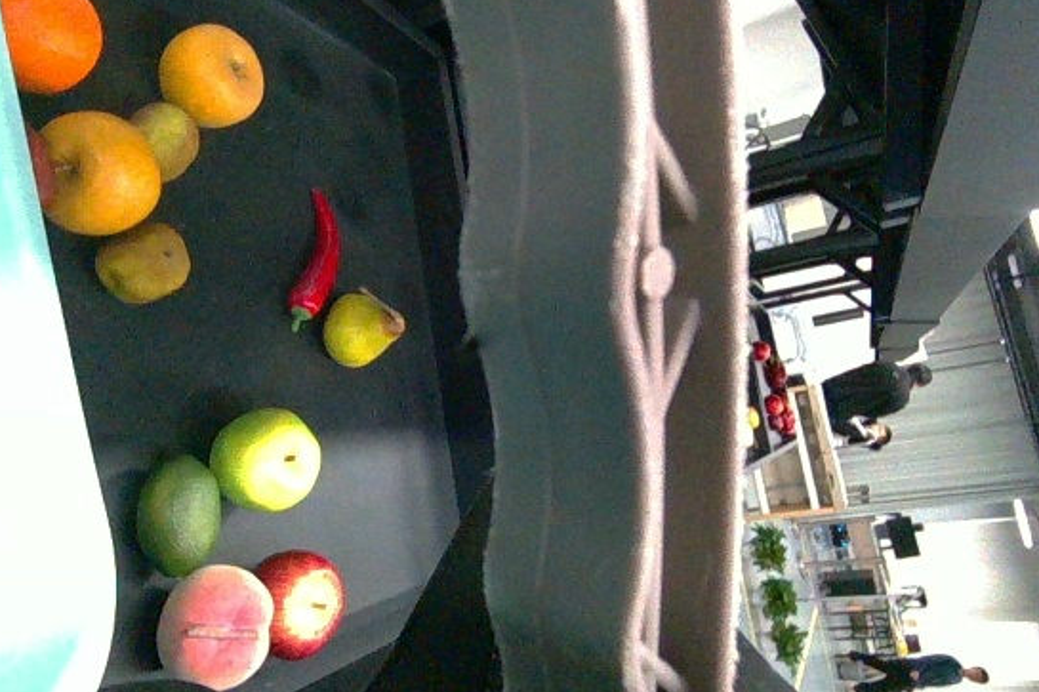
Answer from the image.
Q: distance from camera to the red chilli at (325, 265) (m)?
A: Approximately 0.750 metres.
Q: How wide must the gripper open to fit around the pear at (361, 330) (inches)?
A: It's about 3.0 inches across.
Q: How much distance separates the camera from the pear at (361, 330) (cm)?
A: Approximately 74.2 centimetres.
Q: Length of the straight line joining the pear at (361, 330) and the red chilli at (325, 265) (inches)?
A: My estimate is 2.9 inches.
